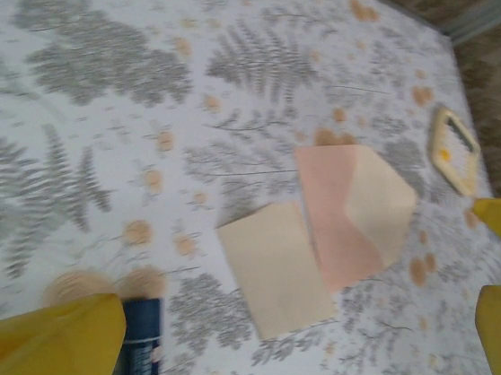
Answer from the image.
**If you stood in front of the camera facing into its lens, which hand would be on the side of the envelope: left or right?
Options: left | right**
left

**Should the camera swing left or right to carry the envelope away from the centre of the view?
Options: left | right**
left

